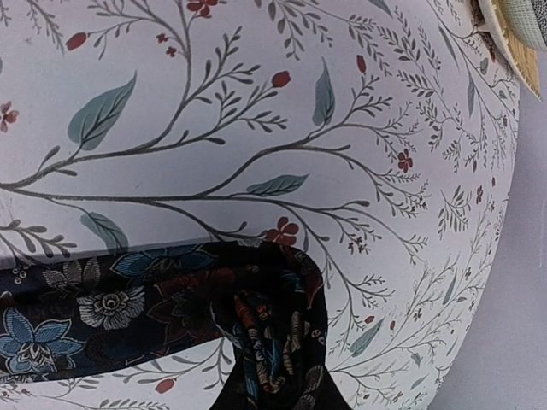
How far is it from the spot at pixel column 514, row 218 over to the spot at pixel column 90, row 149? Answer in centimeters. 42cm
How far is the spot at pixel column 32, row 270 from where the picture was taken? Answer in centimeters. Looks like 8cm.
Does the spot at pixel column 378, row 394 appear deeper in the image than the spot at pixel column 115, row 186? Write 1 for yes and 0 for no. 1
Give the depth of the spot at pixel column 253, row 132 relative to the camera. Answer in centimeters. The depth is 12cm.
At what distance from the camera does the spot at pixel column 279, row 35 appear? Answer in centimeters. Roughly 11cm from the viewpoint.
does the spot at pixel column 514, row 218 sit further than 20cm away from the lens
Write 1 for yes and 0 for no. 1
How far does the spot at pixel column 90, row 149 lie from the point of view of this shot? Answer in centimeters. About 9cm from the camera.
